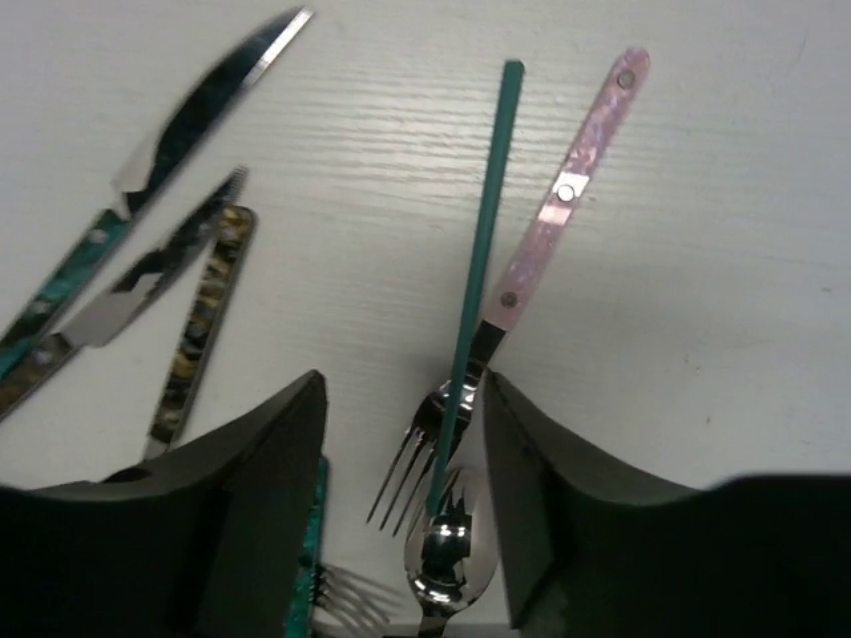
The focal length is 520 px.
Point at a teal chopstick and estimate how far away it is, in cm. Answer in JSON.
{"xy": [512, 72], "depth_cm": 20.0}
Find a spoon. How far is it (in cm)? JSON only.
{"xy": [450, 545], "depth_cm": 23.7}
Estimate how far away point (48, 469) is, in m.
0.261
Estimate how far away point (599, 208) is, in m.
0.207
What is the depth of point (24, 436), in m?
0.259
